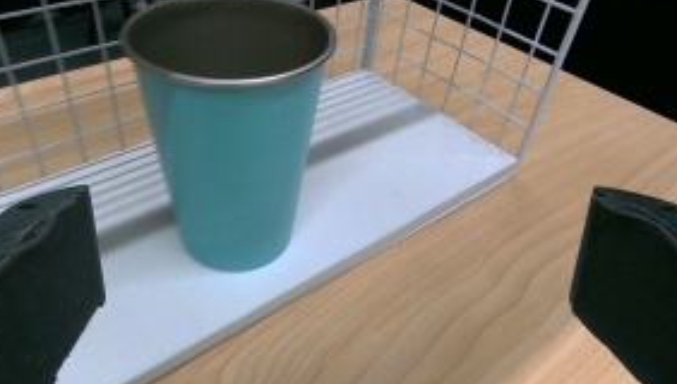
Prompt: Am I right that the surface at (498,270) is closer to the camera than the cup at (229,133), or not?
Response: No.

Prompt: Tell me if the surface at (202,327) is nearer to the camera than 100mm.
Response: No.

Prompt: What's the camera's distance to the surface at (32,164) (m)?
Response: 0.330m.

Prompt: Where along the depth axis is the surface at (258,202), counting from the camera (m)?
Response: 0.231m.

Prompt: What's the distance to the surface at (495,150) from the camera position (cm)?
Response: 38.1cm.

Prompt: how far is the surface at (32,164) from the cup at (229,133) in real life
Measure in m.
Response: 0.206m.

